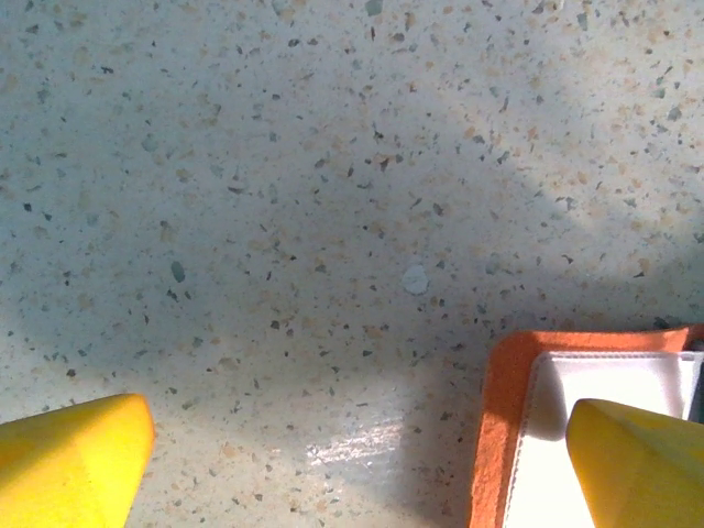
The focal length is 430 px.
the speckled stone-look bench at column 275, row 220 depth estimate: 114 mm
the spot at column 43, row 464/the spot at column 39, row 315 farther from lens: the spot at column 39, row 315
distance between the speckled stone-look bench at column 275, row 220 and the spot at column 229, row 127: 27 mm
the spot at column 122, row 222 distance to camera: 112 mm
